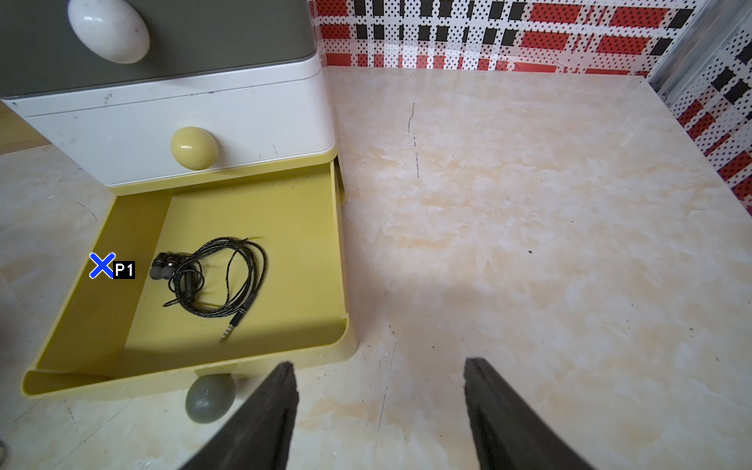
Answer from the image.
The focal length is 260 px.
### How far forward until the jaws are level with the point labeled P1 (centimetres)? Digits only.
11.4

